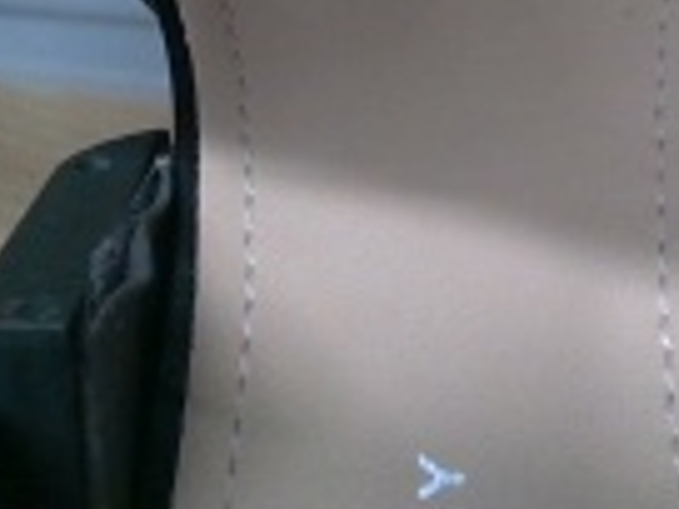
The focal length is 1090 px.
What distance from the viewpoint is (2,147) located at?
19.7 cm

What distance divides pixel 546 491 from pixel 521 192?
0.070ft

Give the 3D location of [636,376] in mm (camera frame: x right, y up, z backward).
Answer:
(21, -8, -76)

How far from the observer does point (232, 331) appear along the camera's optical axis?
7.9 centimetres

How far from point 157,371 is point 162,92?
10.2 cm

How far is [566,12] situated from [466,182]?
0.016 metres

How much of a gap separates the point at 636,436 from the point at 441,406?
0.013 metres

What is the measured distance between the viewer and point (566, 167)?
0.081 meters

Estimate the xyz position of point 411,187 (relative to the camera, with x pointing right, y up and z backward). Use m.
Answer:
(0.005, 0.005, -0.081)

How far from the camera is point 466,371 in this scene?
7.6cm

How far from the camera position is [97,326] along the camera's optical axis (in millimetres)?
71

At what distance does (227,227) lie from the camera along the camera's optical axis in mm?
81

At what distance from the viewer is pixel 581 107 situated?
8.2 cm

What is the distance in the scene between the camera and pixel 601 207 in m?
0.080

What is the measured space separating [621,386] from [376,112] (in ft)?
0.087

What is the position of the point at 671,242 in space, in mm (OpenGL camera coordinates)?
(24, 1, -80)

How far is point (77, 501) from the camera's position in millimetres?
72
